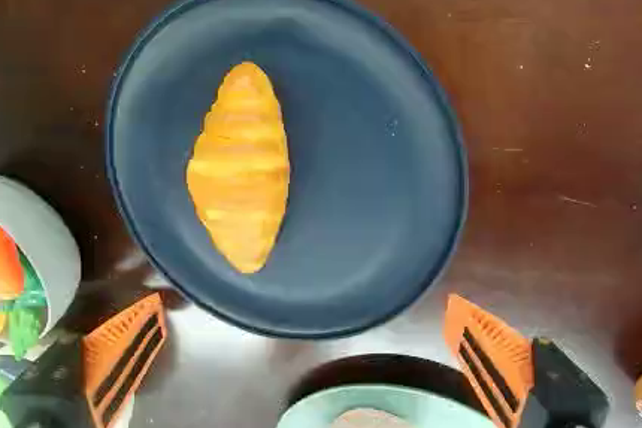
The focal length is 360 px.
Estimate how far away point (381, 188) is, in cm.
23.3
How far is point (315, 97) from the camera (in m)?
0.217
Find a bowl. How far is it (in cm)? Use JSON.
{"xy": [29, 219], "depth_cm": 27.6}
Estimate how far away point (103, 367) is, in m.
0.129
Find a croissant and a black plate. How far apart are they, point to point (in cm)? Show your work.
Croissant: pixel (238, 167), depth ≈ 21.1 cm
Black plate: pixel (376, 155), depth ≈ 22.5 cm
Gap in the image plane ≈ 8.5 cm
Depth gap = 22.5 − 21.1 = 1.4 cm
Distance = √(gap in the image plane² + depth gap²) = √(8.5² + 1.4²) = 8.6 cm
